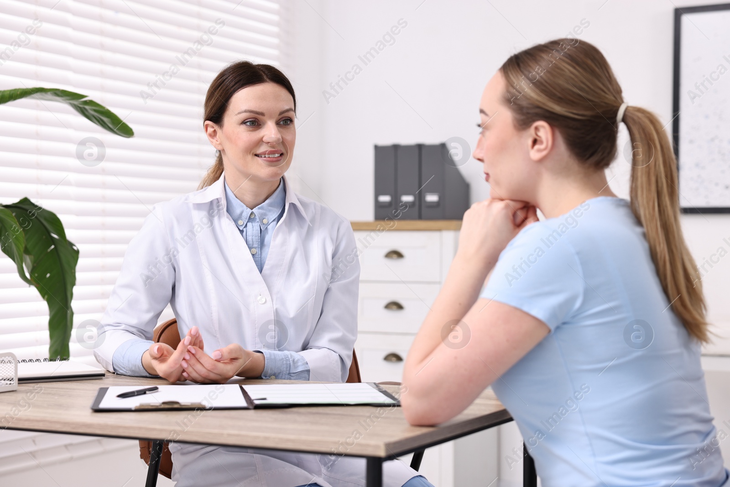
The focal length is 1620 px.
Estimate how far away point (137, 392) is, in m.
3.336
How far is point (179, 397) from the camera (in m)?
3.318
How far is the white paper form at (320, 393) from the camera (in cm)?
334.2
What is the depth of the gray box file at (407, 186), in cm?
504.8
